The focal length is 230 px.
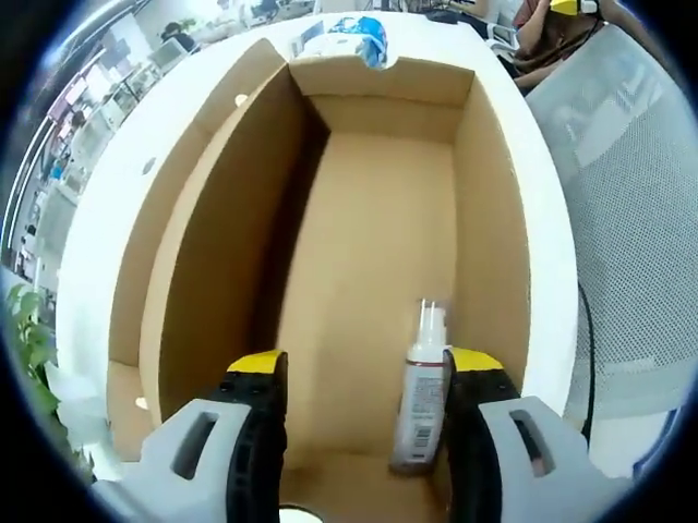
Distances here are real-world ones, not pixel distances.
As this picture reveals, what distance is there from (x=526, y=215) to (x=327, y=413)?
6.79 inches

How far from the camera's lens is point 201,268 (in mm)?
106

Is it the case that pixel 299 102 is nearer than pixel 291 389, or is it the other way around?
pixel 291 389

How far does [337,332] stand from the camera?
155 mm

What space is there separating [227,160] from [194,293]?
0.078m

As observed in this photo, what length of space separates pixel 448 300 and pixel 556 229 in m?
0.097

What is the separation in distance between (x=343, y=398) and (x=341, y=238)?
12.0 cm

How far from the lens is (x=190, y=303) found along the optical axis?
0.320ft

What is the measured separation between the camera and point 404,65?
13.0 centimetres

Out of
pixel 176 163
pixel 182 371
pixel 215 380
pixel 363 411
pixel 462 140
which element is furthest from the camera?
pixel 176 163

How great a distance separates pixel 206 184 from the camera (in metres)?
0.101

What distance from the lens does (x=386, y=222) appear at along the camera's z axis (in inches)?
7.06

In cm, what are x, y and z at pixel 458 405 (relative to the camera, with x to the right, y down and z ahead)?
(3.7, 5.7, 6.6)

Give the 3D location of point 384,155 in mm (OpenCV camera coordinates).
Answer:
(24, -91, 201)

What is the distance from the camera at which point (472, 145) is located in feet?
0.467

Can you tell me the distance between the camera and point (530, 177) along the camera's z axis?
85mm

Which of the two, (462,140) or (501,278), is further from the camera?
(462,140)

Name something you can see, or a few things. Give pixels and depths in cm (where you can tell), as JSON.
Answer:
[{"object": "blue-and-white wet wipes pack", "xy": [360, 38]}, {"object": "small spray bottle", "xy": [422, 392]}, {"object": "open cardboard shoe box", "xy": [372, 251], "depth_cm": 17.2}, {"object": "white table", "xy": [546, 218]}]
